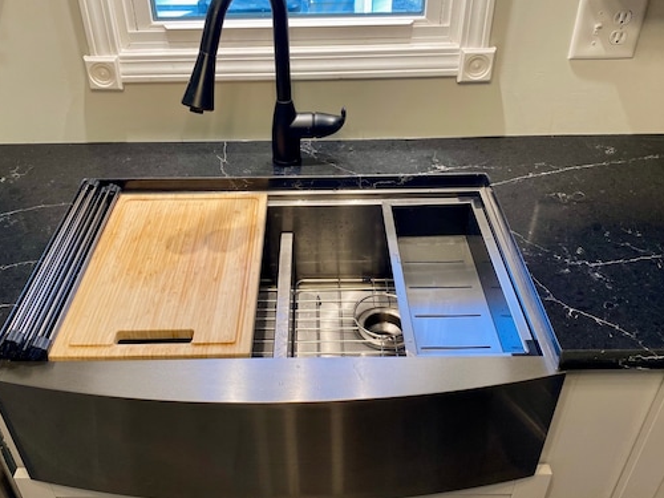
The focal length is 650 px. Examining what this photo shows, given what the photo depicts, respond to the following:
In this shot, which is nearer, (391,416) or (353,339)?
(391,416)

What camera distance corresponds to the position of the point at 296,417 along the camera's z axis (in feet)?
2.90

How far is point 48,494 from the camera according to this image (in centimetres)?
104

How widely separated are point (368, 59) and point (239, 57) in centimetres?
26

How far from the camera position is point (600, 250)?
1.10 m

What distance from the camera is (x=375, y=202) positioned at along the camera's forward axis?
4.19 ft

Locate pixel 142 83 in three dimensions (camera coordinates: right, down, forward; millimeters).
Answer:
(-394, -346, 1322)

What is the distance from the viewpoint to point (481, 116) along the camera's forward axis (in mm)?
1400

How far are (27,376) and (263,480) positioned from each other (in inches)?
14.6

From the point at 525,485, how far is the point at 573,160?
2.19ft

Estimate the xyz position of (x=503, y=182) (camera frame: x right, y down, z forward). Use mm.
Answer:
(338, -131, 1280)

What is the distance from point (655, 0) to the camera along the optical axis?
1265 mm

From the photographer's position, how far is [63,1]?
4.04 feet

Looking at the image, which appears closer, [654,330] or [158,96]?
[654,330]

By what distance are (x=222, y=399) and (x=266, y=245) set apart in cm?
47

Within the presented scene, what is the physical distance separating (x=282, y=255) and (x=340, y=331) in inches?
7.1

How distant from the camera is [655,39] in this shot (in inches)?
51.5

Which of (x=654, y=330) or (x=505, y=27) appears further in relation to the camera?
(x=505, y=27)

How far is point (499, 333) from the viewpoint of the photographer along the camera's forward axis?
1115 millimetres

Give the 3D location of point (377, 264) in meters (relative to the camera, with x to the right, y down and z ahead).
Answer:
(0.09, 0.03, 1.33)

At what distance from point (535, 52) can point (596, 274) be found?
523 mm
